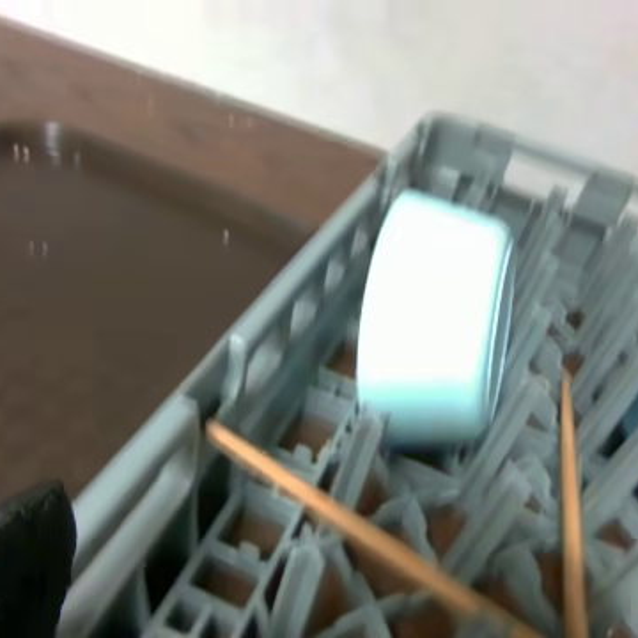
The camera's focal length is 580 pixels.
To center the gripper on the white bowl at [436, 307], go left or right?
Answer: right
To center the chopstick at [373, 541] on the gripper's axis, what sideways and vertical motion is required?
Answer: right: 0 cm; down: 8 cm
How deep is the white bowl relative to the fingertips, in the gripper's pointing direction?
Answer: 13 cm
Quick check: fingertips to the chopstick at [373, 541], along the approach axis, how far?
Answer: 7 cm
